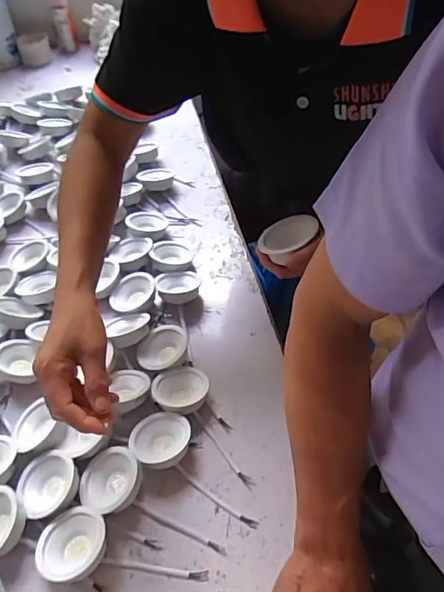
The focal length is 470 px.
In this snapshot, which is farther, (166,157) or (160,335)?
(166,157)

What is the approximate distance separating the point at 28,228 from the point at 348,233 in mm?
712

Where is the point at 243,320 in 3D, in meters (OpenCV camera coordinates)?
(0.033, 0.036, 0.712)

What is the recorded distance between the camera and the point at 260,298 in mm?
749

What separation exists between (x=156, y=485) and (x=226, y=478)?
0.082 meters

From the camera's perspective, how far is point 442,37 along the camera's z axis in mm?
228

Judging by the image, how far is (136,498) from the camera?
0.536 m

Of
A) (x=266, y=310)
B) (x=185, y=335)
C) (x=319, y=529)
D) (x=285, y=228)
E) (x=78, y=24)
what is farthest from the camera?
(x=78, y=24)

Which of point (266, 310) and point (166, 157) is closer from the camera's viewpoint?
point (266, 310)

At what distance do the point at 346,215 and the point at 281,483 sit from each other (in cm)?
35.5

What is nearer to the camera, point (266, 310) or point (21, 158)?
point (266, 310)

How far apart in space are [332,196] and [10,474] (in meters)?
0.458

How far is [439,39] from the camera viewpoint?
23.0 centimetres

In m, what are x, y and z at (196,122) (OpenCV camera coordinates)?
(-0.060, -0.400, 1.093)

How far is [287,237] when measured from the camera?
1.873 feet

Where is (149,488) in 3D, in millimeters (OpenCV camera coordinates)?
(-84, 221, 545)

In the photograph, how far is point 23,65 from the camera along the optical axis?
1367 millimetres

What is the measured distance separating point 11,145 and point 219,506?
0.870m

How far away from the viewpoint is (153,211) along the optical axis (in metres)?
0.884

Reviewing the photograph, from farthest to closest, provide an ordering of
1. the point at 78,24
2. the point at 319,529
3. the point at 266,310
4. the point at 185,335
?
1. the point at 78,24
2. the point at 266,310
3. the point at 185,335
4. the point at 319,529

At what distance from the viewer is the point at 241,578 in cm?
48.9

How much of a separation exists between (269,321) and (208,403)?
166mm

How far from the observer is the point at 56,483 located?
0.536 m
